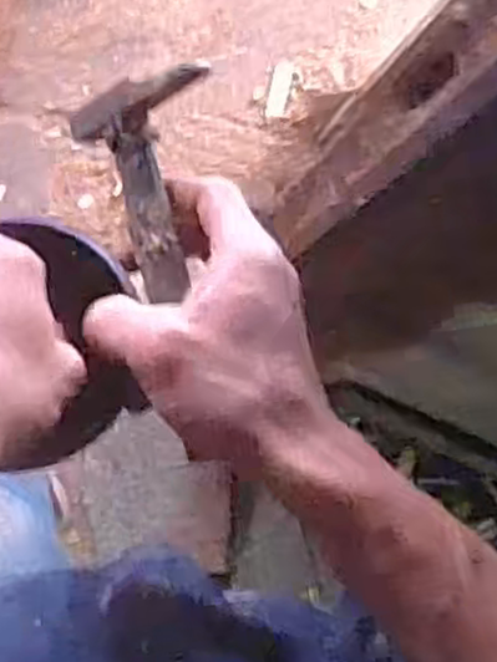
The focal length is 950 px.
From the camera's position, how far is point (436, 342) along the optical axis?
1.310m

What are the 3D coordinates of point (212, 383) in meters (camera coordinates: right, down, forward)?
(-0.014, 0.020, 0.363)

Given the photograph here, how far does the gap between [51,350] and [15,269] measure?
0.109 ft

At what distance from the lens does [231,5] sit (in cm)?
155.2

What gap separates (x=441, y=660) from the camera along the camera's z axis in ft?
1.226

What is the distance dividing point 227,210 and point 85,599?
24.1cm

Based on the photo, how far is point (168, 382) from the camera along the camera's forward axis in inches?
14.36

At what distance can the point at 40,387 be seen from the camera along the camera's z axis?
0.338m

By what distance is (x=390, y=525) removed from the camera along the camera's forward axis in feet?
1.202

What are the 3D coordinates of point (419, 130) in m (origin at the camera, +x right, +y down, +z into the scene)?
(0.098, -0.118, 0.566)

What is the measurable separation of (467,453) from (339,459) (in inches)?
39.20

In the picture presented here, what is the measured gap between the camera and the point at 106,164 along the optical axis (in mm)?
1451

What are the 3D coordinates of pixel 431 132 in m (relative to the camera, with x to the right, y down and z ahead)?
(0.102, -0.114, 0.550)

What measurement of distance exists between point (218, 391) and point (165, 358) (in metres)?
0.024

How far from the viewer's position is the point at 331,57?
5.082 feet

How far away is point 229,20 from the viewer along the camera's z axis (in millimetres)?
1545
